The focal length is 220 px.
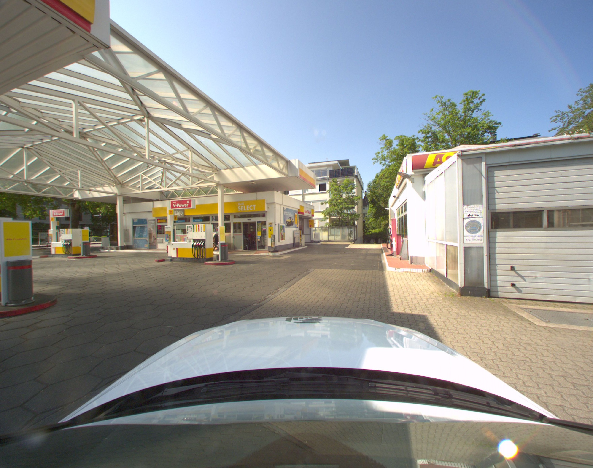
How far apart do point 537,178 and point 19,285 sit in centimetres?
1126

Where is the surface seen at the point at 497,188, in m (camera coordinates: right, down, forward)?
(4.54, -1.00, 5.12)

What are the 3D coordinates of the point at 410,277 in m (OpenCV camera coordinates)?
(3.47, 1.42, 7.05)

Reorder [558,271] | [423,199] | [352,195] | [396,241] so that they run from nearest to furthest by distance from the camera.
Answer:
[558,271], [423,199], [396,241], [352,195]

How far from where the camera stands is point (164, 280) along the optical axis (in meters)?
7.21

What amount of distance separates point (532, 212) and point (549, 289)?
1696 millimetres

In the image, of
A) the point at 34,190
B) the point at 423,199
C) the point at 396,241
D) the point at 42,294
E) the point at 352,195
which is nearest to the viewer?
the point at 42,294

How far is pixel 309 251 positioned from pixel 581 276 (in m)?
13.2

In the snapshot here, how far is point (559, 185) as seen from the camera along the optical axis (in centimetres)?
476

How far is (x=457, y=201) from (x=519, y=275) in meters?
2.12

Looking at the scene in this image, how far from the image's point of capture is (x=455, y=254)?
551 centimetres

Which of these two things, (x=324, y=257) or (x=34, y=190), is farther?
(x=34, y=190)

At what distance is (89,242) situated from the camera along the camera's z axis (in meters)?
14.8

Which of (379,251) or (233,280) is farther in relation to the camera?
(379,251)

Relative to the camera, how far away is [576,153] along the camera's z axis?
182 inches

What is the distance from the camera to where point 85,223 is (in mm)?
67649

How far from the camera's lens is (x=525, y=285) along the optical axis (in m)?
4.99

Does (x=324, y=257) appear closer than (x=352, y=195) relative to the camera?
Yes

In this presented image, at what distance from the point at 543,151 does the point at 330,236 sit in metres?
28.2

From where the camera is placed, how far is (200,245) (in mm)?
11260

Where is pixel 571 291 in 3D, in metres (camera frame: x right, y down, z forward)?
(5.80, 1.24, 4.75)

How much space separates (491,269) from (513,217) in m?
5.58

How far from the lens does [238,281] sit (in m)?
7.12
